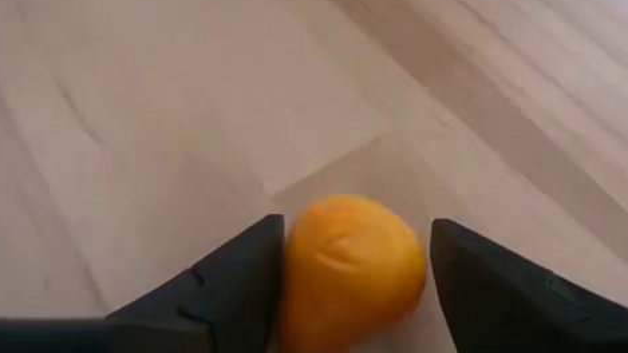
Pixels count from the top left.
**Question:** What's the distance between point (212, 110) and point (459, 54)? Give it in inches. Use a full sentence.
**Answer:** The 3D distance between point (212, 110) and point (459, 54) comes to 3.7 inches.

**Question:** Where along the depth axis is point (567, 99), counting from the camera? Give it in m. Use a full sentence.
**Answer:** Point (567, 99) appears at a camera distance of 0.156 metres.

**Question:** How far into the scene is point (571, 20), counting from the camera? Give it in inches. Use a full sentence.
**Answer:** Seen from the camera, point (571, 20) lies at a depth of 7.1 inches.

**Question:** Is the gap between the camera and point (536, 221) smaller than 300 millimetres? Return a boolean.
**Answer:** true

